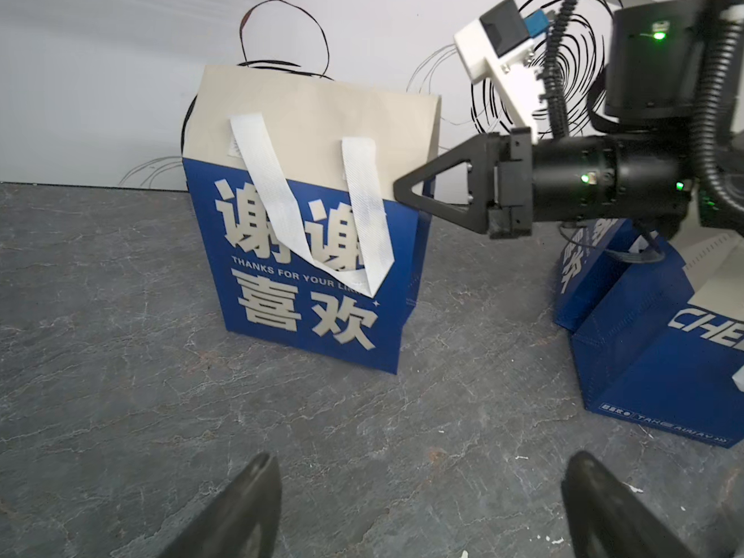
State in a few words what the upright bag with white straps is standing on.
A grey, stone-patterned surface

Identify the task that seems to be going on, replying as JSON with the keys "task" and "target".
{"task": "reaching for or grasping a bag with a robot gripper", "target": "blue and beige paper bag with white straps"}

How far ahead, along the approach direction, is the white handle @ [292, 216] from the gripper fingers? Report lengths in m. Round it.
about 0.23m

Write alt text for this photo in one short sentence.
A black robot arm reaches toward a blue and beige paper bag with Chinese lettering on a grey floor.

